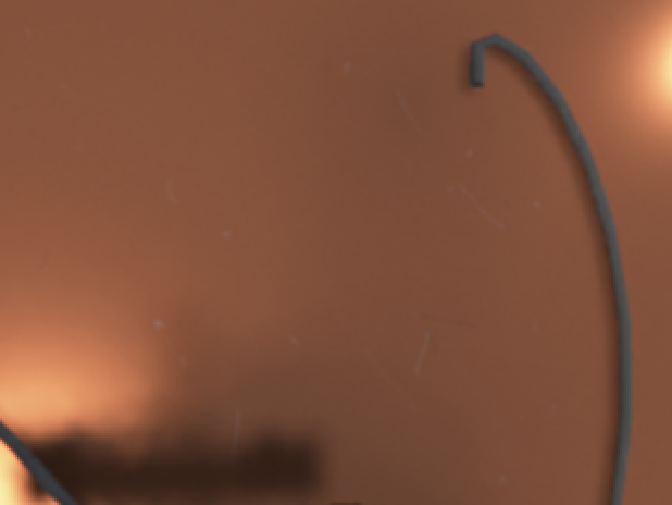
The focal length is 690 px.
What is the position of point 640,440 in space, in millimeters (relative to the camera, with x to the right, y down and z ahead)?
(90, 50, 184)

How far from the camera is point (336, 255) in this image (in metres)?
0.170

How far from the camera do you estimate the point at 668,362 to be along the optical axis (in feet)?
0.621

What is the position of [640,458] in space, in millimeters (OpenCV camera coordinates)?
(91, 55, 184)

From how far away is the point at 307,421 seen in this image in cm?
16.4

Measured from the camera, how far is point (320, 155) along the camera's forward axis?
0.566 feet

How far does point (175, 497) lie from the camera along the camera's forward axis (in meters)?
0.154

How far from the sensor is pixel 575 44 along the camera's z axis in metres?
0.195

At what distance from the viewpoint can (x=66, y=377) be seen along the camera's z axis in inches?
5.99

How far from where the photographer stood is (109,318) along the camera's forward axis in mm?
156

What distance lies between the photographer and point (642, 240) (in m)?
0.191
